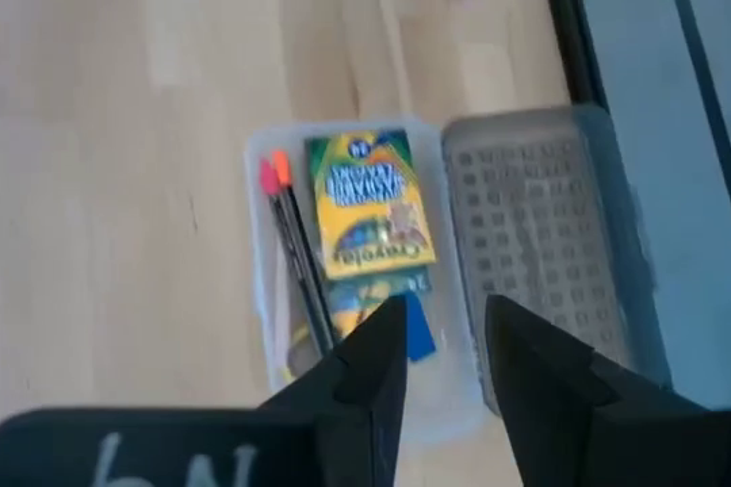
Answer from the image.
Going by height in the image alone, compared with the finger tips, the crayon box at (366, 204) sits higher.
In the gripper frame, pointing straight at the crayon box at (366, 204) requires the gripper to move down.
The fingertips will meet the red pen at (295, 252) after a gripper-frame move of 8.0 cm to the left, 5.4 cm down and 17.7 cm forward.
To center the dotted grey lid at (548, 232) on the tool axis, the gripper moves 10.9 cm to the right and 5.9 cm down.
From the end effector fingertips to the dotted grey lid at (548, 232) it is 26.3 cm.
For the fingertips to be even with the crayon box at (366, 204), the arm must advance 18.2 cm.
